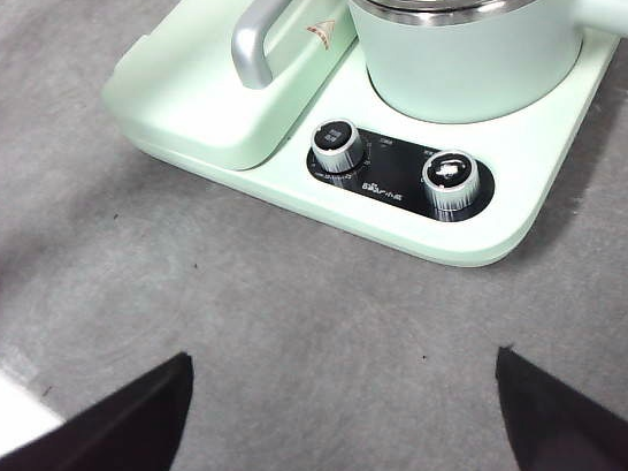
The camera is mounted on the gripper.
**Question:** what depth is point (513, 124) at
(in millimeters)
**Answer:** 334 mm.

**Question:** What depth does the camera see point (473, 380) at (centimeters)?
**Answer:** 31.2 cm.

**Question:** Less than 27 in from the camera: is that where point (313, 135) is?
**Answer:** Yes.

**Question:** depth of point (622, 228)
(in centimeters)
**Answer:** 33.2 cm.

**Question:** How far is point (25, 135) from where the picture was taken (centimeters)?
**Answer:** 59.4 cm.

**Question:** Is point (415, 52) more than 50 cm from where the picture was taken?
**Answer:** No.

